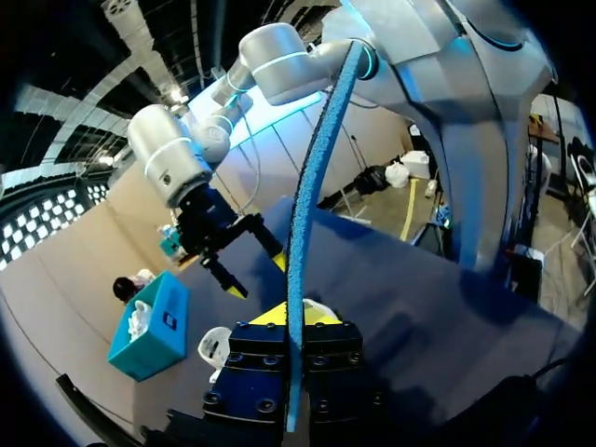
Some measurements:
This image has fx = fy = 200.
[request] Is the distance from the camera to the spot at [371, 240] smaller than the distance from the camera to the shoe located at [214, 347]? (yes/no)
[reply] no
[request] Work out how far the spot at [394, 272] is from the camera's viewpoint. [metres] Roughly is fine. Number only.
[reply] 0.36
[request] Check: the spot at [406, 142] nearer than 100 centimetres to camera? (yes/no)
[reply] no
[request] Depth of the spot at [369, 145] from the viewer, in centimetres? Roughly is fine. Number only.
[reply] 232
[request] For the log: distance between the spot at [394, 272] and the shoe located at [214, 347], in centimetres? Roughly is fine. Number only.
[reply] 35
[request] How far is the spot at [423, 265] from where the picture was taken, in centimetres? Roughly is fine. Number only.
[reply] 33
